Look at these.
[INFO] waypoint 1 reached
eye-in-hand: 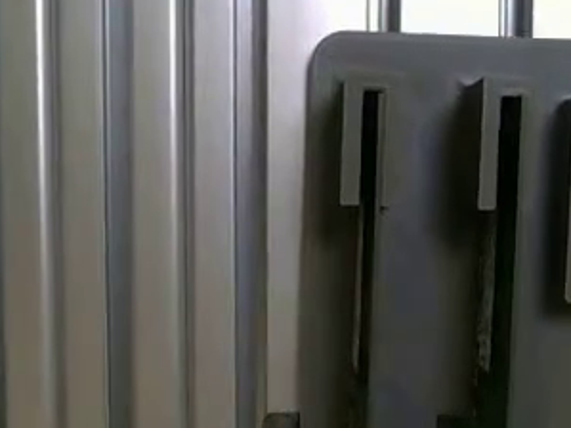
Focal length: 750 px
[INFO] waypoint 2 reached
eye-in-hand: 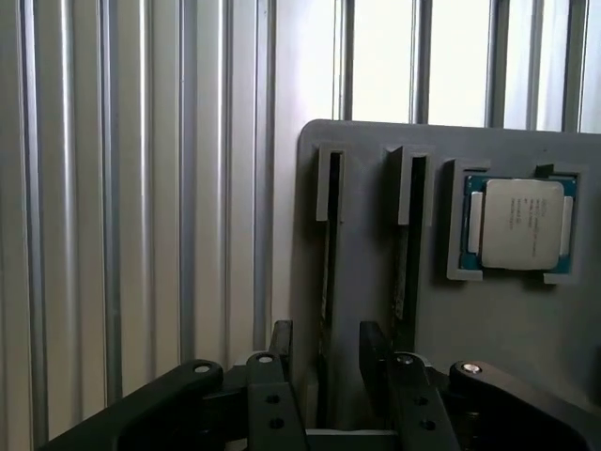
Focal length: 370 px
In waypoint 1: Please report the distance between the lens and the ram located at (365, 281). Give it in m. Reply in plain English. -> I'd say 0.207 meters.
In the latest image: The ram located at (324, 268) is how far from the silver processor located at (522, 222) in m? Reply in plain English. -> Close to 0.095 meters.
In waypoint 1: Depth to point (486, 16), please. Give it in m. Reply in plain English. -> Point (486, 16) sits about 0.224 meters away.
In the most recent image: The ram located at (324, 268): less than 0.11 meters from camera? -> no
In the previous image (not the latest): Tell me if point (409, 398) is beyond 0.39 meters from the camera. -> no
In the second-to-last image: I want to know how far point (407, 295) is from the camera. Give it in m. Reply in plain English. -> Depth: 0.219 meters.
